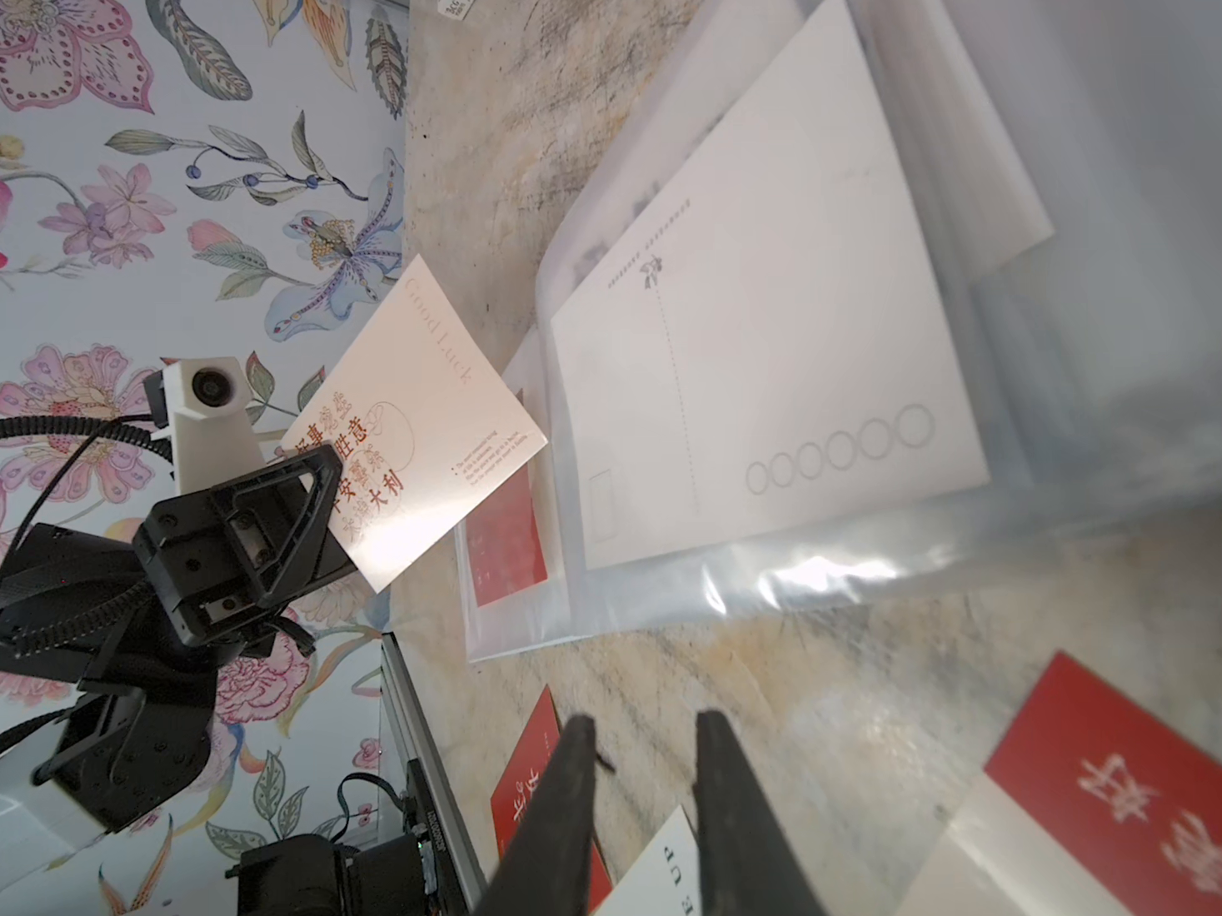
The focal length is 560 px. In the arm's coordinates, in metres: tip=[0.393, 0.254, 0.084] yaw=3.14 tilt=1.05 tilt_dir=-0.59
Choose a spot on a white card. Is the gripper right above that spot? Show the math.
White card: pixel (770, 405)
Spot straight below the gripper: (889, 669)
Gap right in the image ≈ -0.008 m
Gap up in the image ≈ 0.059 m
Image right, in the arm's axes = (cos(yaw), sin(yaw)) = (cos(3.14), sin(3.14)) = (-1.000, 0.002)
Image up, in the arm's axes = (-sin(yaw), cos(yaw)) = (-0.002, -1.000)
Move = gap right × image right + gap up × image up = -0.008 × (-1.000, 0.002) + 0.059 × (-0.002, -1.000) = (0.008, -0.059) m
Target = tip + move = (0.393, 0.254) + (0.008, -0.059) = (0.401, 0.195) m
Distance to move = √(0.008² + (-0.059)²) = 0.060 m
Lined up (within 0.02 m)? 0.060 ≥ 0.02, so no
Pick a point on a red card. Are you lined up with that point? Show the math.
Red card: pixel (520, 774)
Spot straight below the gripper: (889, 669)
Gap right in the image ≈ -0.245 m
Gap up in the image ≈ -0.129 m
Image right, in the arm's axes = (cos(yaw), sin(yaw)) = (cos(3.14), sin(3.14)) = (-1.000, 0.002)
Image up, in the arm's axes = (-sin(yaw), cos(yaw)) = (-0.002, -1.000)
Move = gap right × image right + gap up × image up = -0.245 × (-1.000, 0.002) + (-0.129) × (-0.002, -1.000) = (0.245, 0.129) m
Target = tip + move = (0.393, 0.254) + (0.245, 0.129) = (0.638, 0.383) m
Distance to move = √(0.245² + 0.129²) = 0.277 m
Lined up (within 0.02 m)? 0.277 ≥ 0.02, so no
